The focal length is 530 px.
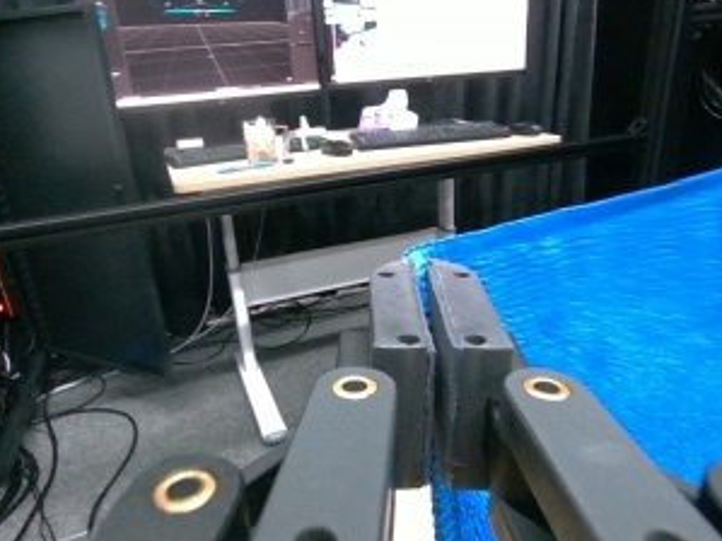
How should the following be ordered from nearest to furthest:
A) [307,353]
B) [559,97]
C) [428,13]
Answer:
[428,13] → [307,353] → [559,97]

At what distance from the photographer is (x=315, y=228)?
2.050 metres

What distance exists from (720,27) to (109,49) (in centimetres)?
147.6

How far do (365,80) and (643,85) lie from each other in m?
0.760

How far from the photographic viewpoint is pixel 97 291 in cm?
150.7

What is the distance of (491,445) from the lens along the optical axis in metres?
0.075

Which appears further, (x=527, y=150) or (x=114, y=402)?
(x=114, y=402)

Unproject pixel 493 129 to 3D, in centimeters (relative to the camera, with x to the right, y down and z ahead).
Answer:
(37.1, -39.4, 146.3)

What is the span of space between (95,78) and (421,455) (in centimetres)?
139.7

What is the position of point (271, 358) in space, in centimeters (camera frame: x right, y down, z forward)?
(-31.0, 30.6, 182.1)

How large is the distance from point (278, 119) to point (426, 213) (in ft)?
2.705

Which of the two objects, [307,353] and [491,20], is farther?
[307,353]

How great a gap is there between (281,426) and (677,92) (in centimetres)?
135.1

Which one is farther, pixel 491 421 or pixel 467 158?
pixel 467 158

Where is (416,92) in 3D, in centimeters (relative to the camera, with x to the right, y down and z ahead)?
(17.8, -56.7, 168.0)

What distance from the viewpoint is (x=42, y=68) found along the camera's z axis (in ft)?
4.295

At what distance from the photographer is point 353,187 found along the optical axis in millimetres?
1087

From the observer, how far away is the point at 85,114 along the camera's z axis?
1.289 metres

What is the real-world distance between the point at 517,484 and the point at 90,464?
5.234 feet

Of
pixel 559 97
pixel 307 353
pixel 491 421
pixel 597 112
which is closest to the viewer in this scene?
pixel 491 421

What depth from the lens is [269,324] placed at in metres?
2.036

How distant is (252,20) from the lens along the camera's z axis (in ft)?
4.588

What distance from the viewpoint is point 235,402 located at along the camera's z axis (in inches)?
63.46
